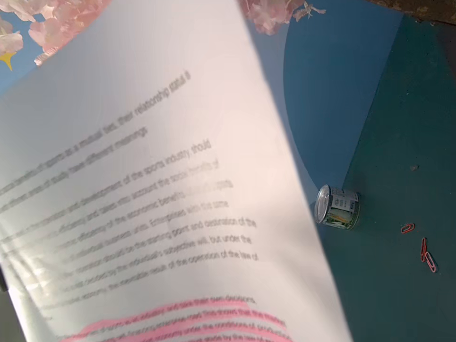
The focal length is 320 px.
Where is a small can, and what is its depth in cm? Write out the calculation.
Pixel: (336, 205)
Endpoints: (333, 226), (341, 189)
Apparent span = √((341 - 333)² + (226 - 189)²) = 38 px
True span ≈ 6.9 cm
Depth = focal length · true span / apparent span = 320 · 6.9 / 38 = 58.1 cm
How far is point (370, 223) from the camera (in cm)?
55.4
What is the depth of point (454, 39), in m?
0.422
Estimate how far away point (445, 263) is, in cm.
35.8
